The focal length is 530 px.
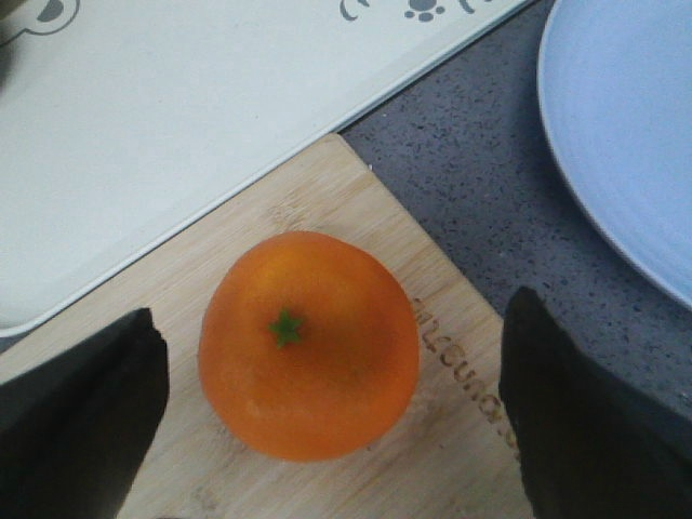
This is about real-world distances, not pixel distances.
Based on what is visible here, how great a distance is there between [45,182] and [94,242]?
0.045m

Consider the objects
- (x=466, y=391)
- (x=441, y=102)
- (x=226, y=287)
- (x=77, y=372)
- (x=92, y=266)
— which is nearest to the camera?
(x=77, y=372)

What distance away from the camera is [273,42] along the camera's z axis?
0.936ft

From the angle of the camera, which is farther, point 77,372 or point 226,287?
point 226,287

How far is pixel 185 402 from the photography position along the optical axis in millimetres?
208

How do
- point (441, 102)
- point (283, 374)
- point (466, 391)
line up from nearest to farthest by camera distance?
point (283, 374)
point (466, 391)
point (441, 102)

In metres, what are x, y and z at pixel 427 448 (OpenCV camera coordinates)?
(0.030, 0.078, 0.195)

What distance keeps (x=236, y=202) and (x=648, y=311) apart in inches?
7.08

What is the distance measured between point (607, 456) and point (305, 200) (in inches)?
6.88

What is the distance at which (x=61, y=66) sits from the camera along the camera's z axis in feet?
0.954

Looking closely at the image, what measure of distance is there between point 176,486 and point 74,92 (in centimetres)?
20.6

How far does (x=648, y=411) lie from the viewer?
0.074m

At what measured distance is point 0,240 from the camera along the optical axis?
0.254 meters

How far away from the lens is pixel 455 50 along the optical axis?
0.267 m

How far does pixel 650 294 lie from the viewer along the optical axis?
0.727 ft

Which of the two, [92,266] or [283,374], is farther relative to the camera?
[92,266]

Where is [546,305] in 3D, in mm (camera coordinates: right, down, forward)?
(84, 29, 223)

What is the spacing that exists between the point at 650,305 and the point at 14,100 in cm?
32.4

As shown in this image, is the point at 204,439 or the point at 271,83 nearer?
the point at 204,439

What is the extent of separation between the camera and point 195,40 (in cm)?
29.0

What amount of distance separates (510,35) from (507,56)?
14 mm

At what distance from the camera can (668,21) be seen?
26.3 centimetres

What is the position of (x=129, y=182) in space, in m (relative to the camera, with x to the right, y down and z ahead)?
(-0.106, -0.026, 0.260)
